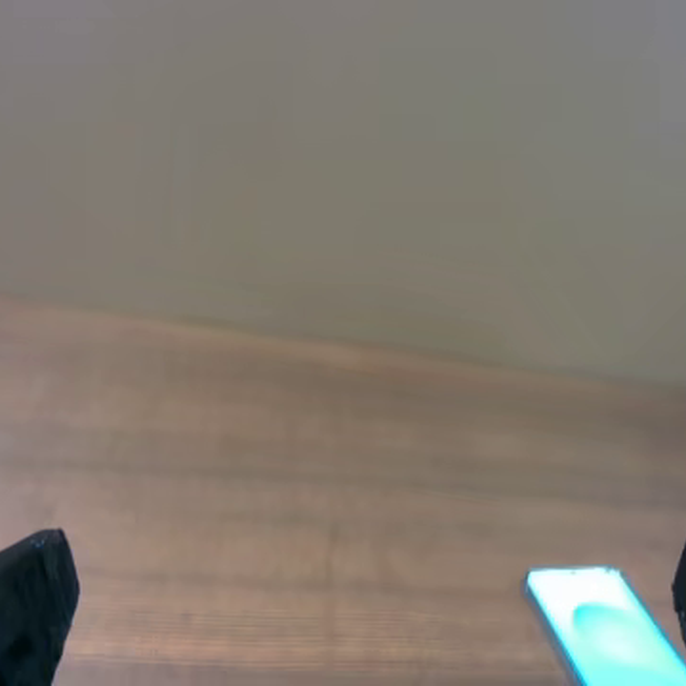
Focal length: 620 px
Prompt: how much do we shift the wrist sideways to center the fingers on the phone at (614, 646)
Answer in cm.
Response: 13.2cm right

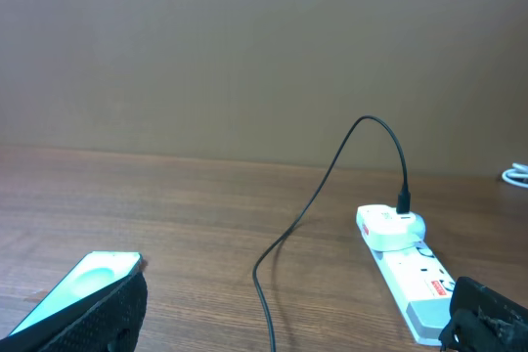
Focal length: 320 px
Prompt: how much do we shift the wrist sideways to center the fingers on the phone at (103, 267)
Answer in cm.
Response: 22.1cm left

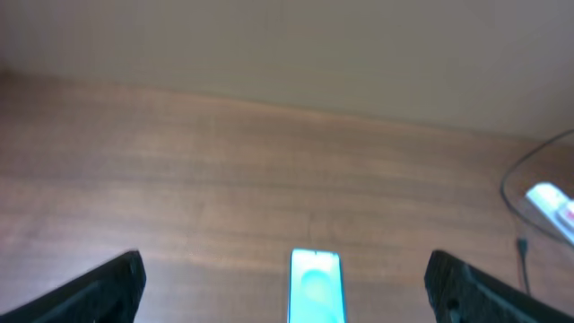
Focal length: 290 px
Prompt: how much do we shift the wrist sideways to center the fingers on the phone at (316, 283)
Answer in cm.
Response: 3.7cm right

